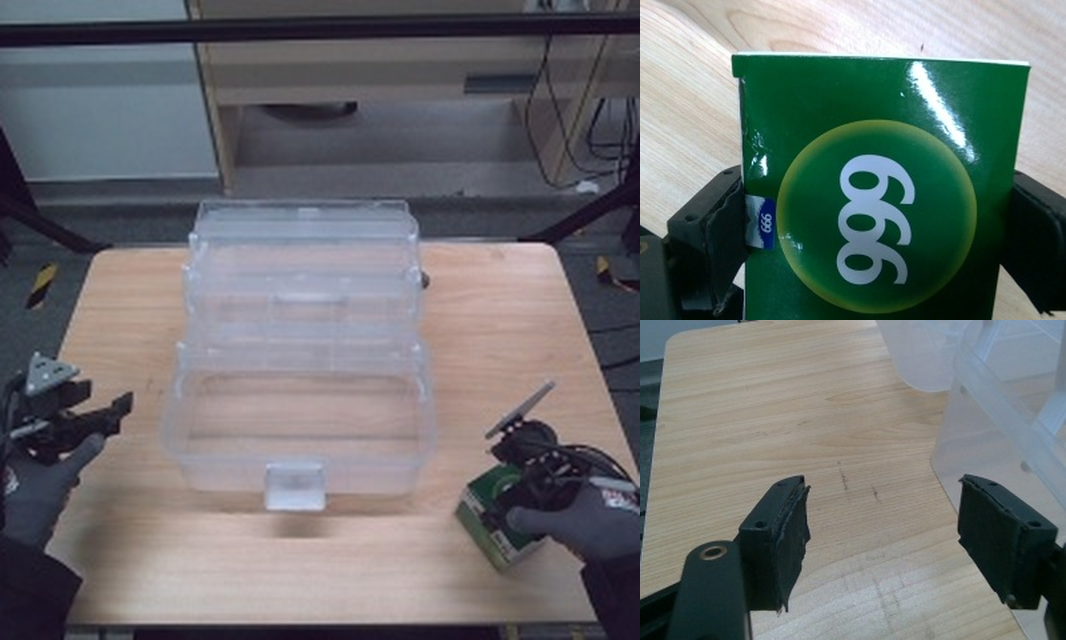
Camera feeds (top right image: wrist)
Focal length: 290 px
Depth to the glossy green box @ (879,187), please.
The glossy green box @ (879,187) sits about 7.7 centimeters away.

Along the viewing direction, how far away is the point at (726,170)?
The camera is 8.7 centimeters from the point at (726,170).

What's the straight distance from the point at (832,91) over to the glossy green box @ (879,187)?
Roughly 2.8 centimeters.

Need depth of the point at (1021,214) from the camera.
About 7.6 centimeters from the camera.

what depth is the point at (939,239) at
It's 8.0 centimeters away.

